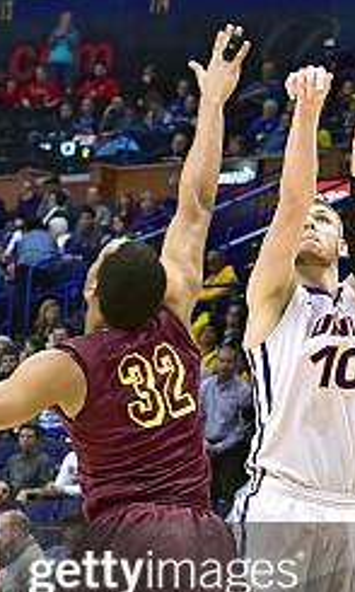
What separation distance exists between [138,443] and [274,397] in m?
1.47

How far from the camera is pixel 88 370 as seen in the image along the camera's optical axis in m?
6.63

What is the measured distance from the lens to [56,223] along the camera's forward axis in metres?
26.4

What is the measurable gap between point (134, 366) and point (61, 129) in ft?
84.6

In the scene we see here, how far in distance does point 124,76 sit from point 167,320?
96.1 feet

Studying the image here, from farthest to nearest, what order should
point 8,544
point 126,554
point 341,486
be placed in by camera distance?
point 8,544 > point 341,486 > point 126,554

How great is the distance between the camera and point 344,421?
8.05 m

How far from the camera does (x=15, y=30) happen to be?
37.0m

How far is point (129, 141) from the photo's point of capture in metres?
30.6

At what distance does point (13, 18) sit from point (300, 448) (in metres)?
29.5

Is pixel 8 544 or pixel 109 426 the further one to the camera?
pixel 8 544

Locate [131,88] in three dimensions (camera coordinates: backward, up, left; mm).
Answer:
(-35418, 3128, 692)

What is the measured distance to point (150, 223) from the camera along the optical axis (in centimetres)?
2582

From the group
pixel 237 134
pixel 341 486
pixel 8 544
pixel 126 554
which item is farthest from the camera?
pixel 237 134

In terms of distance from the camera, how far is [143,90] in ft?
110

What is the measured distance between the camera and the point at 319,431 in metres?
8.05

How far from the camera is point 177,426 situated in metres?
6.74

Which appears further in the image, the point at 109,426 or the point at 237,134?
the point at 237,134

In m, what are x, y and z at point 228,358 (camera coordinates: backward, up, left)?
(-18.37, -0.49, -0.40)

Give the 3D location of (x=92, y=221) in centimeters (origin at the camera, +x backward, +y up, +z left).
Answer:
(-2618, 83, 94)

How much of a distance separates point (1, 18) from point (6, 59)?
0.68 meters

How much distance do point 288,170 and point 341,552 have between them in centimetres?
133

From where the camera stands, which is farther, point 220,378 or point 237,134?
point 237,134
